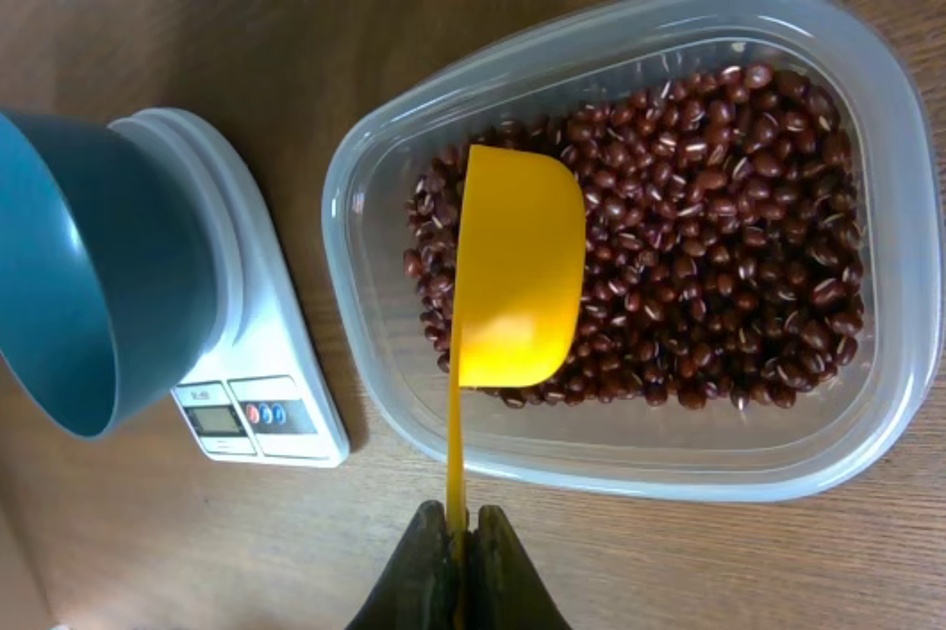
forward end effector travel left to the bowl at pixel (95,350) - 24.2 centimeters
fingertips → the white scale at pixel (250,395) - 28.8 centimeters
L/R of the bowl at pixel (95,350) w.r.t. gripper - left
